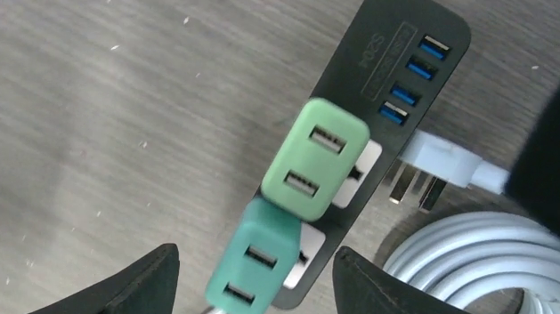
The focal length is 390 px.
To give the black power strip more sideways clearance from the light green plug at x=314, y=159, which way should the black power strip be slid in the image, right or left?
Answer: Right.
Tap the loose white plug at x=440, y=163 on its side farthest from the dark green plug at x=265, y=239. Does it scoot right or left as the camera sees it?
Answer: Left.
A guess about which side of the black power strip the dark green plug at x=265, y=239 is on turned out correct. Which side was guessed, right or left?
Answer: Left.
Using only one horizontal arrow key, which one, left or right, walks a crosshair from the loose white plug at x=440, y=163 onto the light green plug at x=314, y=159?
Answer: Left.
